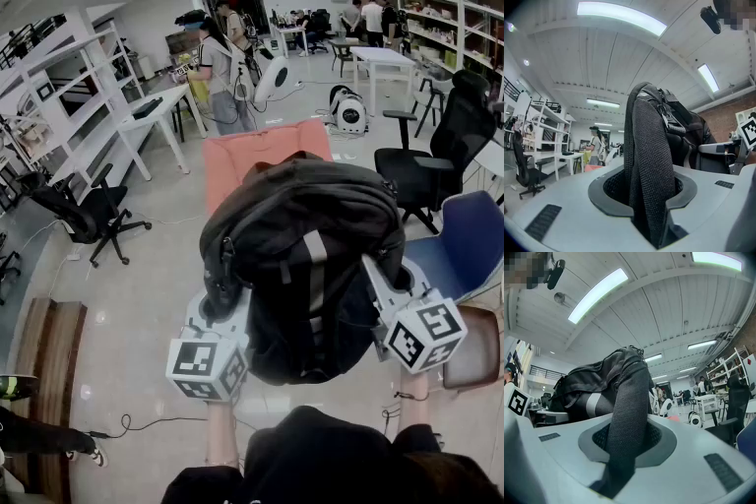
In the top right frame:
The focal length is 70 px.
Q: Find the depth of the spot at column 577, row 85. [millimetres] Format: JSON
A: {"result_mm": 2154}
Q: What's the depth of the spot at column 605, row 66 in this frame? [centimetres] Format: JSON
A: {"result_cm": 157.2}
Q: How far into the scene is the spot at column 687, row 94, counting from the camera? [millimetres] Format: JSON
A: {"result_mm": 2202}
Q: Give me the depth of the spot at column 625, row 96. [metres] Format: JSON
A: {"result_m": 2.726}
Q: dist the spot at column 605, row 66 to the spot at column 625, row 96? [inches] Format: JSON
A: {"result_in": 51.0}
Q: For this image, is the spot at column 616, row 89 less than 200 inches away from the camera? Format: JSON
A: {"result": true}
